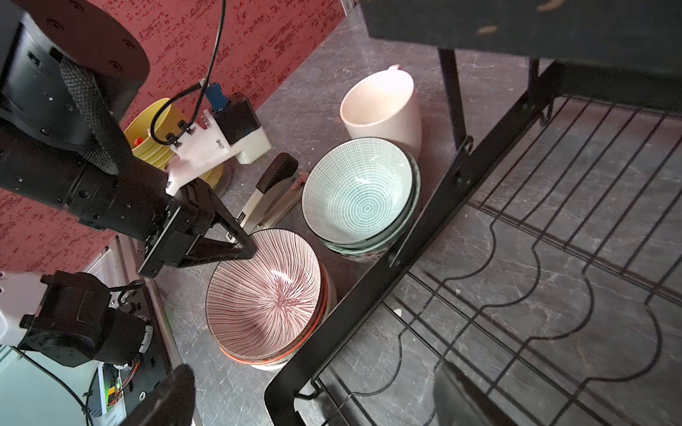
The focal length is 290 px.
The difference in camera distance, point (x=547, y=110) minus point (x=310, y=398), is 0.062 m.
Point (x=547, y=110) lies at a distance from point (x=310, y=398) of about 0.376 m.
Point (x=63, y=295) is at a depth of 0.303 m.
